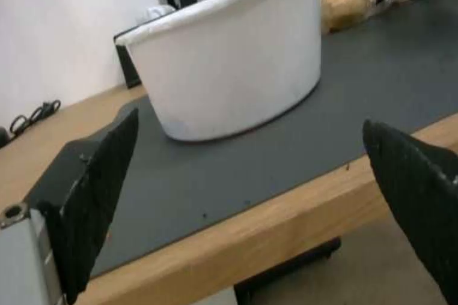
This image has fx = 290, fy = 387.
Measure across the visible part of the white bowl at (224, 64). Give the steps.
Actual size ~ 17.0 cm
Opposite edges: (149, 95), (319, 27)
Apparent size = sqrt((319 - 149)**2 + (95 - 27)**2) = 183 px
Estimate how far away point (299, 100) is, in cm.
27.8
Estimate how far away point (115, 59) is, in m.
0.774
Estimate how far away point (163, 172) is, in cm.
25.9
